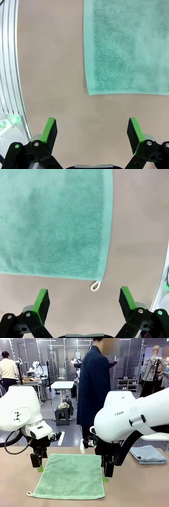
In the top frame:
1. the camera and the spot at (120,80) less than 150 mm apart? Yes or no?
no
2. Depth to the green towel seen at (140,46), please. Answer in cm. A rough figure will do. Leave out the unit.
23
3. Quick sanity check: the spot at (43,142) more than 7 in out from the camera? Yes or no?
no
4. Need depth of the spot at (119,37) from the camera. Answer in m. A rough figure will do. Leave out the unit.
0.23
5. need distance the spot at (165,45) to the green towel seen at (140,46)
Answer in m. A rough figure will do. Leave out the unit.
0.06
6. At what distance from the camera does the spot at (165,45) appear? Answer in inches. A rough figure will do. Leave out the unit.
9
